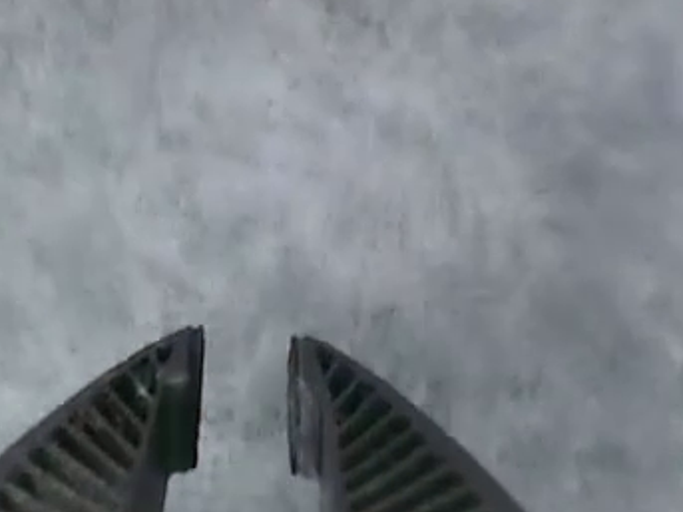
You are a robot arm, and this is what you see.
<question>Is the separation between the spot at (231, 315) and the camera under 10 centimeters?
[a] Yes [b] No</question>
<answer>b</answer>
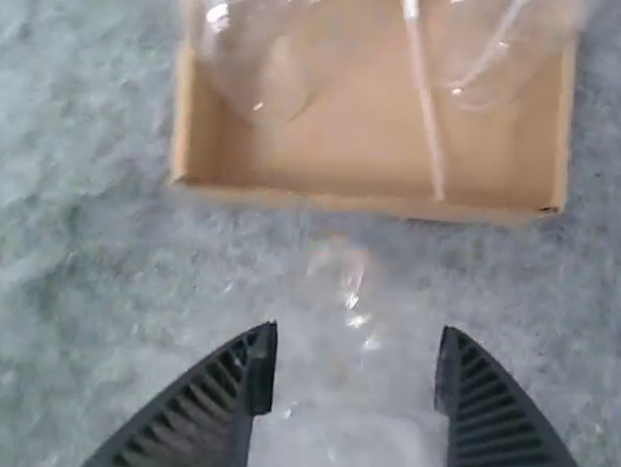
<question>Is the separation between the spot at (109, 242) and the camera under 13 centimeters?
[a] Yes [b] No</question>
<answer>b</answer>
